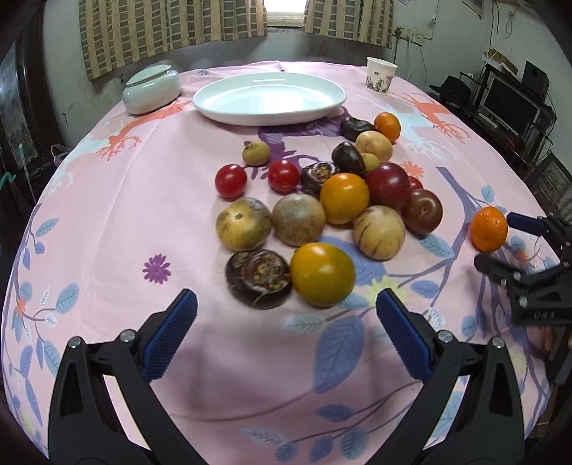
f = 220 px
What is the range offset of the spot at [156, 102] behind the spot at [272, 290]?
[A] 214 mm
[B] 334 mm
[A]
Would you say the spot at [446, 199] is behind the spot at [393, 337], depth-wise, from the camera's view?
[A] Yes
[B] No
[A]
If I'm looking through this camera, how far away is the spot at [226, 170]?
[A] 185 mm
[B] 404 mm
[A]
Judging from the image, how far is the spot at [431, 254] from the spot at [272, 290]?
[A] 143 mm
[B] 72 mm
[A]
